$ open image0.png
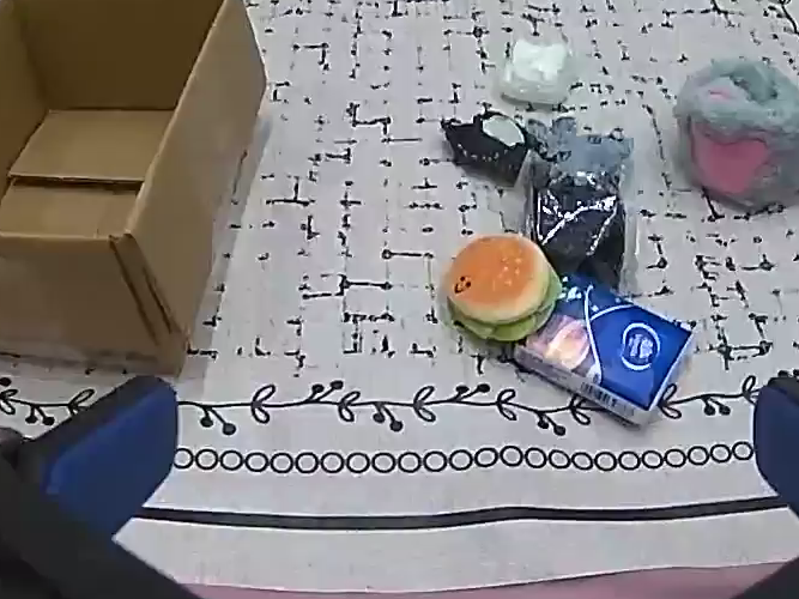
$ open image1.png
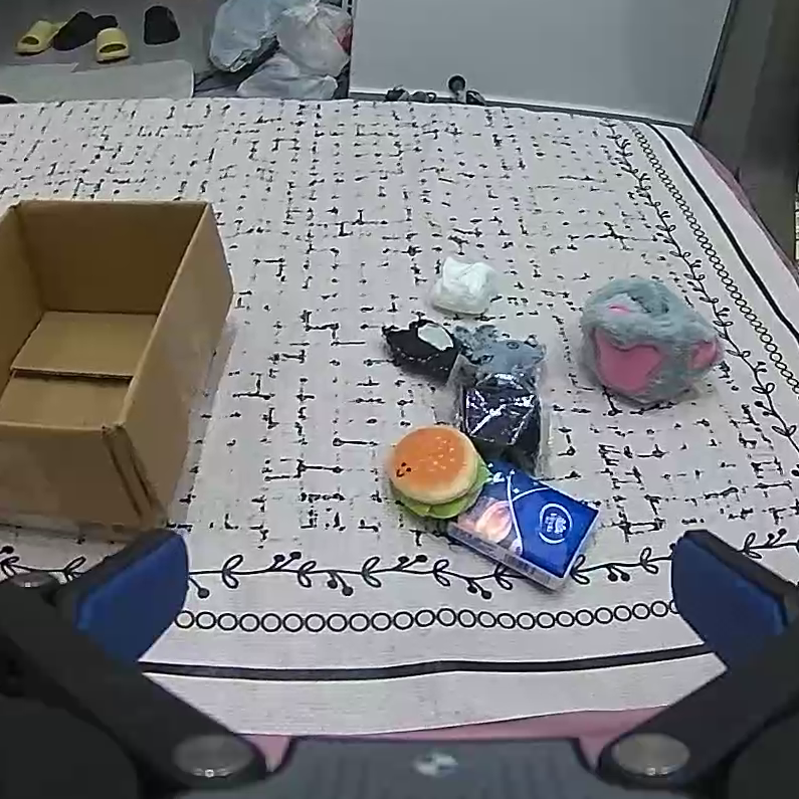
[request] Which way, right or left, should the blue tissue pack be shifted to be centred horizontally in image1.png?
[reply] Left.
